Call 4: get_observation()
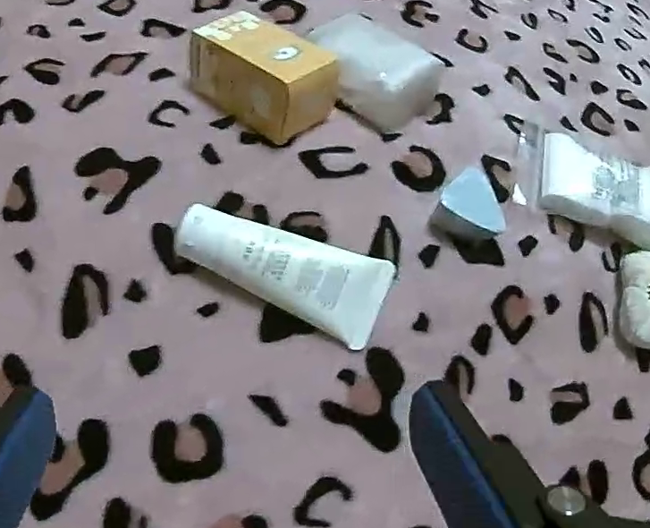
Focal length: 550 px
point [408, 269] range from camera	29.5cm
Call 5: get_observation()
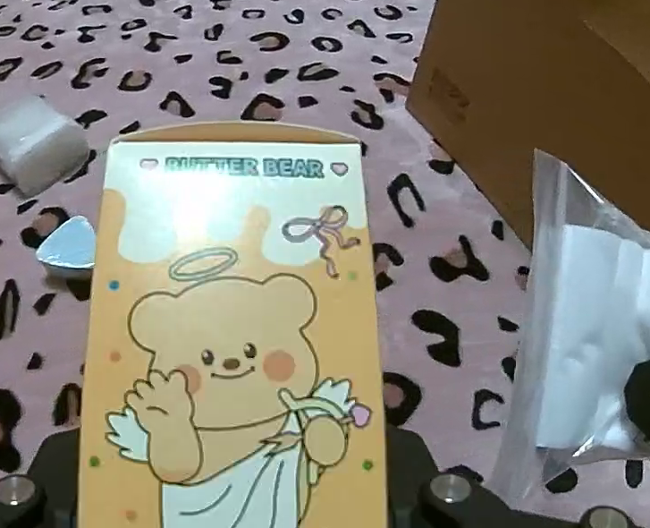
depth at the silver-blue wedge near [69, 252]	31.5cm
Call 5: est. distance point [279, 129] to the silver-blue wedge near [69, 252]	26.8cm
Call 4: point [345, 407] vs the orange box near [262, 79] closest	Point [345, 407]
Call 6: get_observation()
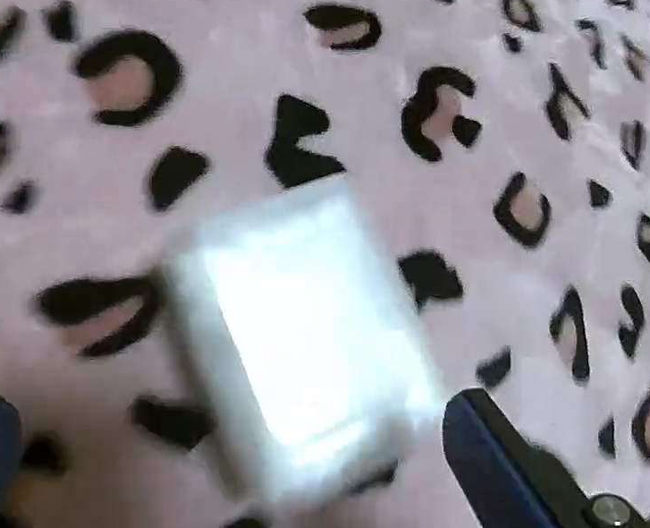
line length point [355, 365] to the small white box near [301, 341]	1.5cm
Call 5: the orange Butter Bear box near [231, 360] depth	7.7cm
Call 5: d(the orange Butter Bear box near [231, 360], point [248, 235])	2.0cm
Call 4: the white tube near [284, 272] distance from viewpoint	26.0cm
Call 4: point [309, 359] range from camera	26.3cm
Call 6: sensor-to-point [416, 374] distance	14.7cm
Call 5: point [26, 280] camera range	32.1cm
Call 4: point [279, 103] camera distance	29.6cm
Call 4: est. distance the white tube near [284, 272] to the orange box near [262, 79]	11.3cm
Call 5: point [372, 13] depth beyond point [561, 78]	25.1cm
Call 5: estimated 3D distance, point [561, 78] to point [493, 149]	8.8cm
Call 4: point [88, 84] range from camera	31.7cm
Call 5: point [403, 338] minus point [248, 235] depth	24.8cm
